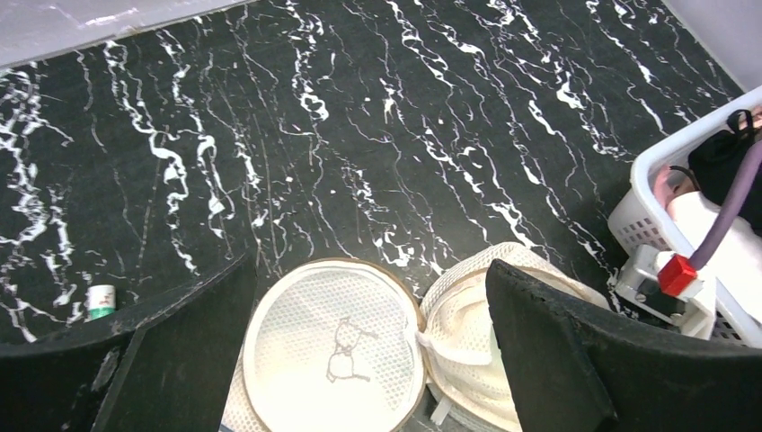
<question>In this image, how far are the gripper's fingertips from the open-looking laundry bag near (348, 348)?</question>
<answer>218 millimeters</answer>
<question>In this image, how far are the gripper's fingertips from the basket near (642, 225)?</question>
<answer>328 millimeters</answer>
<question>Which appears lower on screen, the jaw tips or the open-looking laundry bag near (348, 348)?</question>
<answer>the open-looking laundry bag near (348, 348)</answer>
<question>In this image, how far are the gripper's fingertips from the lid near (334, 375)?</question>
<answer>218 millimeters</answer>
